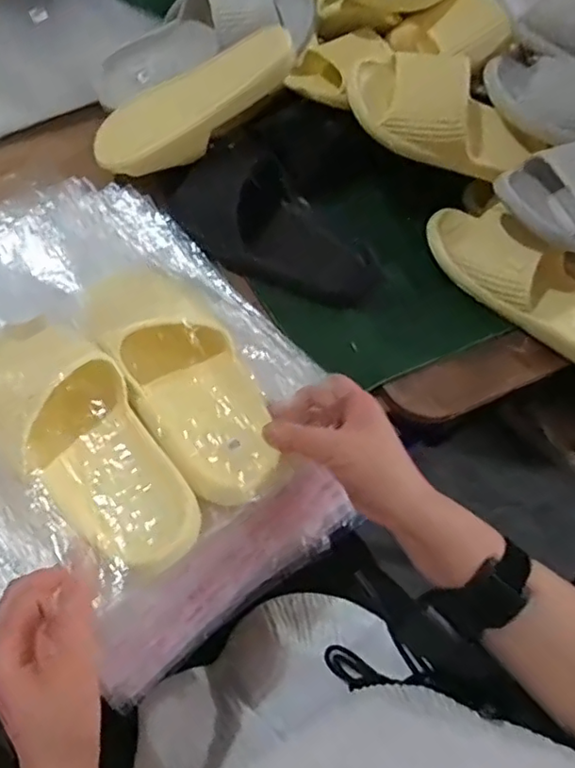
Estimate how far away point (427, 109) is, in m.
0.593
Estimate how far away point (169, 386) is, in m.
0.477
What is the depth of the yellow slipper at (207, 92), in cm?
67.0
